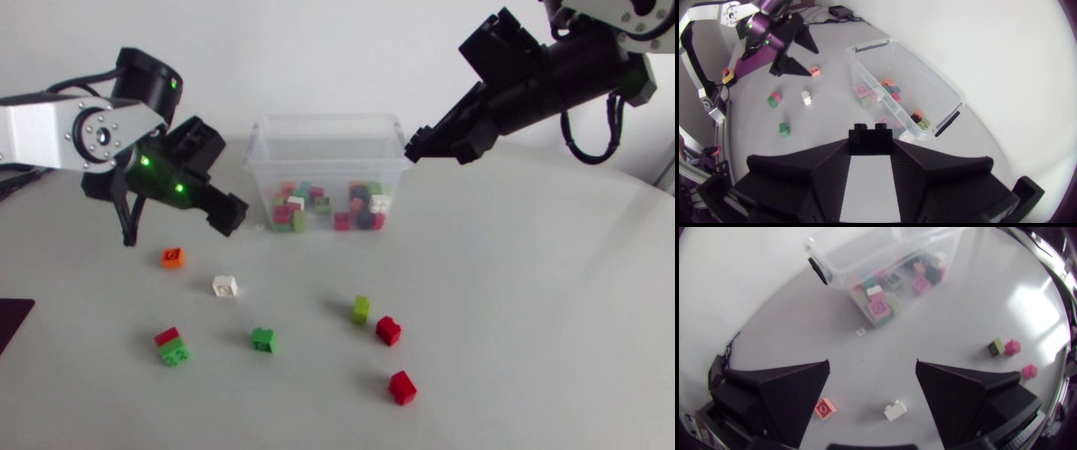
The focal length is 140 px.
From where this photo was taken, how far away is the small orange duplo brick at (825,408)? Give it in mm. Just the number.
218
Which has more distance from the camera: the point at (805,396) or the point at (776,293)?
point at (776,293)
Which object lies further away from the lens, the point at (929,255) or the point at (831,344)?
point at (831,344)
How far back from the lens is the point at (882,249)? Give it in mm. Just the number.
132
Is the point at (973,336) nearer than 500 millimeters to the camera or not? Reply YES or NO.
YES
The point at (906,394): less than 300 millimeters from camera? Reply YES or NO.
YES
